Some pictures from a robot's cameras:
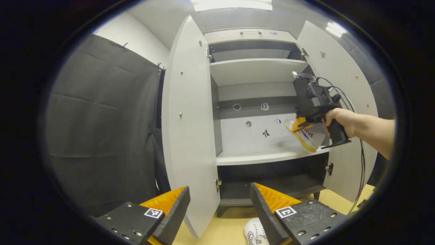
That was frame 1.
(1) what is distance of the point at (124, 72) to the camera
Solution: Approximately 81.4 cm.
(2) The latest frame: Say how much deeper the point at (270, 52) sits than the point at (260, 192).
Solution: Approximately 44.4 cm.
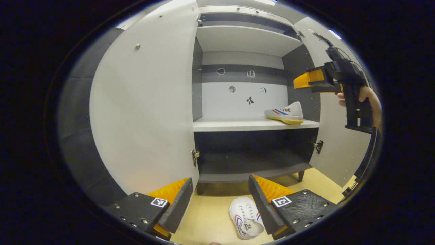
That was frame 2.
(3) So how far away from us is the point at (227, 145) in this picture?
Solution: Approximately 54.4 cm.
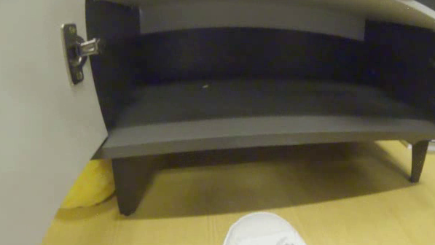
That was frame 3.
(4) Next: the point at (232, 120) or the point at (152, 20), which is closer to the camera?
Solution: The point at (232, 120).
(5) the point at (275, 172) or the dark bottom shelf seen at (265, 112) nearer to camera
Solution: The dark bottom shelf seen at (265, 112).
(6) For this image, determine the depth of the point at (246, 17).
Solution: Approximately 39.1 cm.
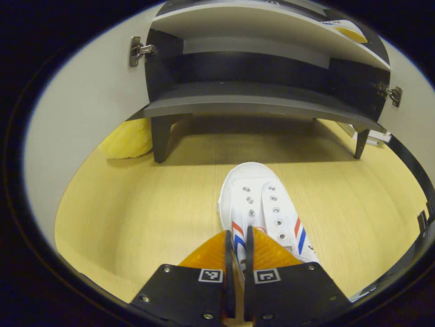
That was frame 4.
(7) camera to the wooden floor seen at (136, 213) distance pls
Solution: Approximately 20.2 cm.
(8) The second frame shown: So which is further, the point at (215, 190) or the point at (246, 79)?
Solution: The point at (246, 79).
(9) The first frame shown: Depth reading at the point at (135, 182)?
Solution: Approximately 60.4 cm.
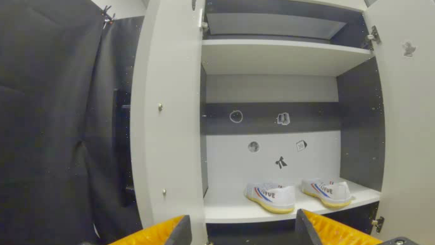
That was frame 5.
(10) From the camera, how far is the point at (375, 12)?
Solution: Approximately 37.2 cm.
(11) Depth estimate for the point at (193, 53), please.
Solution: Approximately 39.7 cm.
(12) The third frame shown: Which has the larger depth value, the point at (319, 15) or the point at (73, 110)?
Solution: The point at (319, 15).
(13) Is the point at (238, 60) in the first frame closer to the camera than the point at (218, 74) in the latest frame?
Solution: Yes.
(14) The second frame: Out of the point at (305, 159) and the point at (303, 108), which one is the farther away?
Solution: The point at (303, 108).
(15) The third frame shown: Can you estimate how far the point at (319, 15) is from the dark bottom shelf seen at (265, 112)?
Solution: Approximately 30.9 cm.
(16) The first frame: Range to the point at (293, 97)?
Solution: Approximately 55.8 cm.
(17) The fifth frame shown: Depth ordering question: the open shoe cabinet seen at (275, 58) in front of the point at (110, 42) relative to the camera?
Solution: Yes.
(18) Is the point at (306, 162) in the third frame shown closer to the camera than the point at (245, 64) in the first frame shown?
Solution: Yes.
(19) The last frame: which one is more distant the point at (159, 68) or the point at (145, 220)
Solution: The point at (159, 68).
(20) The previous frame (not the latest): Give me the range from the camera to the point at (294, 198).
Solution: Approximately 20.1 cm.
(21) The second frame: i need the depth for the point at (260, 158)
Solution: Approximately 43.9 cm.
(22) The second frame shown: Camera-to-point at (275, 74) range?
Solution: Approximately 45.4 cm.
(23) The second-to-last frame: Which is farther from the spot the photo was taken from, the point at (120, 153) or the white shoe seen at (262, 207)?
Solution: The point at (120, 153).
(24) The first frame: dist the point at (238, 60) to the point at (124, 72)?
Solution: Approximately 112.5 cm.
